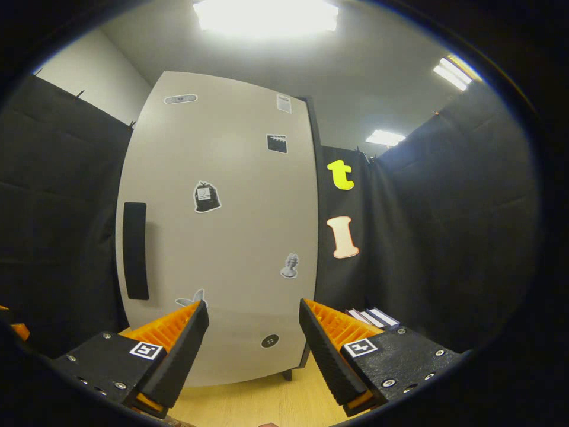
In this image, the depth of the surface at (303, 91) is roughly 192.5 centimetres.
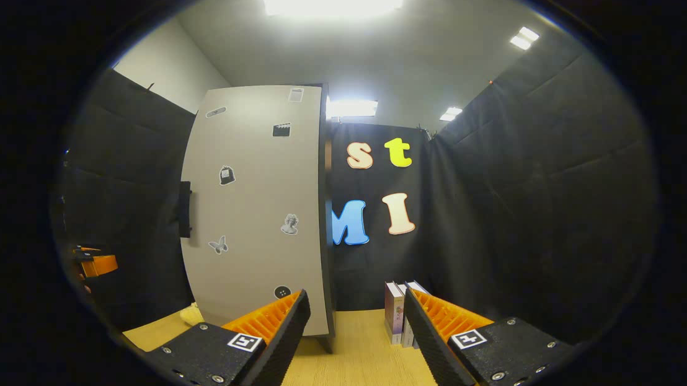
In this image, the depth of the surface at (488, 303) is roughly 59.6 centimetres.
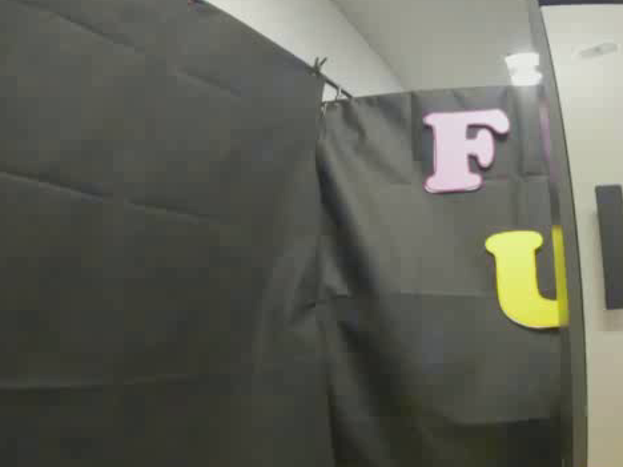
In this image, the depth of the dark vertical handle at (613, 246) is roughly 40.5 centimetres.
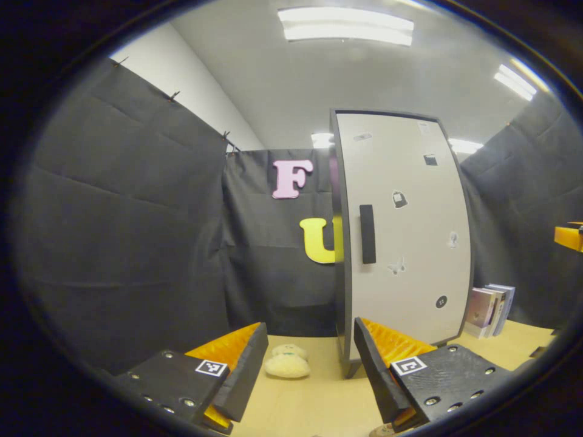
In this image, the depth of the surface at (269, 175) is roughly 92.7 centimetres.
